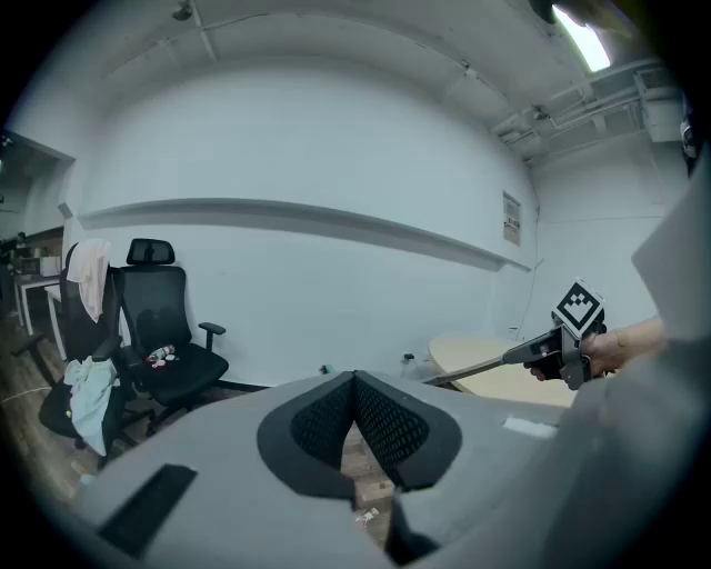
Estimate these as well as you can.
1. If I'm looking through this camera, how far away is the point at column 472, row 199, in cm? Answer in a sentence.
The distance between the lens and the point at column 472, row 199 is 127.1 centimeters.
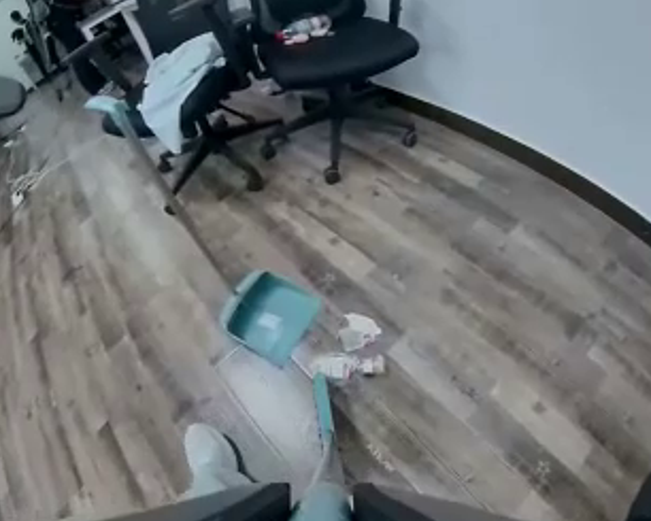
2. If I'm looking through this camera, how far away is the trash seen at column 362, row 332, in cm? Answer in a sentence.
The distance between the lens and the trash seen at column 362, row 332 is 89.8 centimeters.
